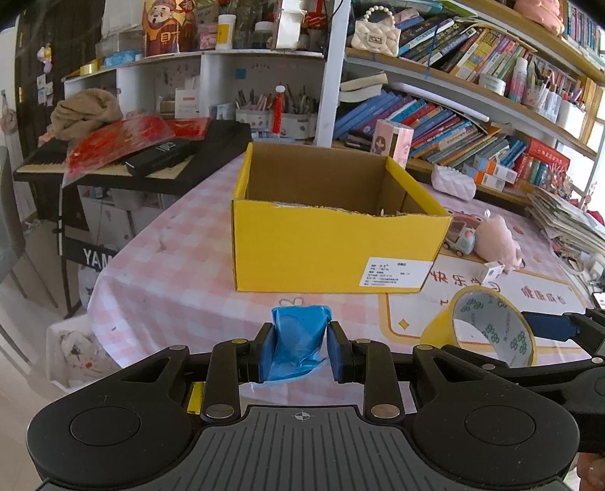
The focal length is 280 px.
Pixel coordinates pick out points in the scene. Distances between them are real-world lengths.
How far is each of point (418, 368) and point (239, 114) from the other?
3.224 ft

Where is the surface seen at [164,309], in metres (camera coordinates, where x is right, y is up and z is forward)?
(-0.170, -0.060, 0.311)

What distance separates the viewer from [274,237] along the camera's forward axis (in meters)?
0.273

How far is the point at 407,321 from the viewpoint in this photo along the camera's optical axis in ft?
1.021

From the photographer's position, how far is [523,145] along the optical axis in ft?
2.113

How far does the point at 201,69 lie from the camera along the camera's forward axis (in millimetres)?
687

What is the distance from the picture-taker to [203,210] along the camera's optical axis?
1.484ft

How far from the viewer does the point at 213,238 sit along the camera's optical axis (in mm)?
395

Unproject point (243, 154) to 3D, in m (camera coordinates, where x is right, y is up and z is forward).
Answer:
(-0.165, 0.288, 0.715)

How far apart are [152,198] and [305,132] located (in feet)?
2.150

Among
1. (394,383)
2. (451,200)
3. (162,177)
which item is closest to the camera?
(394,383)

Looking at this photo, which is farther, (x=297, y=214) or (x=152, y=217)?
(x=152, y=217)

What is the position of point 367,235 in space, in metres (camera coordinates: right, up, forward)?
(0.065, 0.026, 0.284)

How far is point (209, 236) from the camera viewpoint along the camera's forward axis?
0.396 m

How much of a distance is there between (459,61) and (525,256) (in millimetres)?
564

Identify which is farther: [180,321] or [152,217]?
[152,217]

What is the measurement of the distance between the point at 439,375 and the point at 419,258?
263mm

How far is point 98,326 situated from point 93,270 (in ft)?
2.772

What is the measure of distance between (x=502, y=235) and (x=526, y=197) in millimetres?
534

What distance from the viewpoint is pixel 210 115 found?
81.7 centimetres

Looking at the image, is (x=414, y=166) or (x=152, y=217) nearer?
(x=414, y=166)

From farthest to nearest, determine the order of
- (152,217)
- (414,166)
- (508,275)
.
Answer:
(152,217) > (414,166) > (508,275)

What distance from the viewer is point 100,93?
2.329ft
